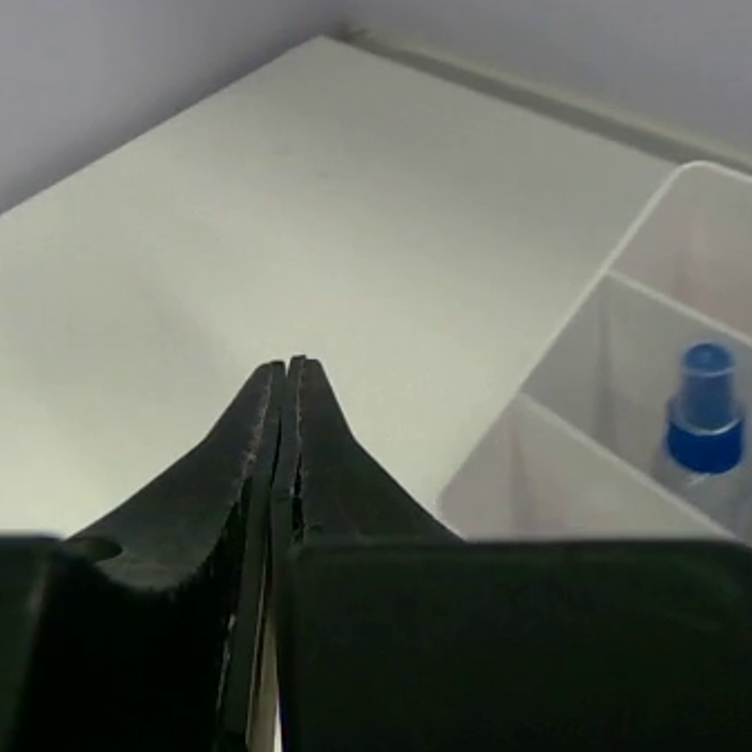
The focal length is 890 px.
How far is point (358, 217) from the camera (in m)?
0.570
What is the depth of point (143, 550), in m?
0.073
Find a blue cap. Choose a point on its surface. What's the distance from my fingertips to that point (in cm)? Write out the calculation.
Where the fingertips would meet: pixel (290, 381), depth: about 14.9 cm
Blue cap: pixel (706, 416), depth: about 25.6 cm
Forward = object depth - fingertip depth = 25.6 - 14.9 = 10.7 cm
Right of the fingertips: about 11.8 cm
Down from the fingertips: about 2.4 cm
Distance = sqrt(forward^2 + right^2 + down^2) = sqrt(10.7^2 + 11.8^2 + 2.4^2) = 16.1 cm
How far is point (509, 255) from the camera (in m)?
0.508
